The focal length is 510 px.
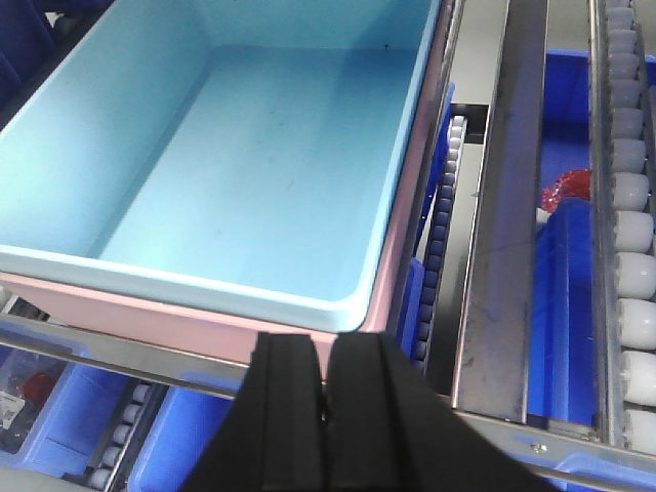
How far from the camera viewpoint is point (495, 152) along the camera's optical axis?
387mm

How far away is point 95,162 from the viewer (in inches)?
15.50

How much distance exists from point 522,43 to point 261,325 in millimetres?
351

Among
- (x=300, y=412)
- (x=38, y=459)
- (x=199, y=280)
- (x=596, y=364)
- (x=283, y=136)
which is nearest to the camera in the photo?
(x=300, y=412)

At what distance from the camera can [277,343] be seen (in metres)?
0.108

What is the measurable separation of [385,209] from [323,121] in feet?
0.607

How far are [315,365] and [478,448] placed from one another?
3.8 centimetres

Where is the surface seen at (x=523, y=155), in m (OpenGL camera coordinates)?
(0.146, 0.055, -0.381)

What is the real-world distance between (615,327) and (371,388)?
31.3 centimetres

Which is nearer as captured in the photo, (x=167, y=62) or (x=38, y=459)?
(x=167, y=62)

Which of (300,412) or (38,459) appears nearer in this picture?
(300,412)

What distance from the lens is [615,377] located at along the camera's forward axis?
1.048ft

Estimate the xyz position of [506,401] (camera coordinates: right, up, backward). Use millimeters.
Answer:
(101, -98, -289)

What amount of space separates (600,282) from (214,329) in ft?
0.895

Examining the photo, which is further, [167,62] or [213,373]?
[167,62]

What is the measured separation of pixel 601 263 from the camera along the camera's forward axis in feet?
1.235

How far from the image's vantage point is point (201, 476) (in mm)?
71

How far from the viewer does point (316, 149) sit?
43.0 centimetres

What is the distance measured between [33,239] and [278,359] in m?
0.319

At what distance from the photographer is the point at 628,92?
481 millimetres

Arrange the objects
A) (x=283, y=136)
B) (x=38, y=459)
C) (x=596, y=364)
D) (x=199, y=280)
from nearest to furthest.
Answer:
1. (x=199, y=280)
2. (x=596, y=364)
3. (x=283, y=136)
4. (x=38, y=459)

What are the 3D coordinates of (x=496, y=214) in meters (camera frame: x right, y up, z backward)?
(0.118, 0.010, -0.355)

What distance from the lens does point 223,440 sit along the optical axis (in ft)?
0.261
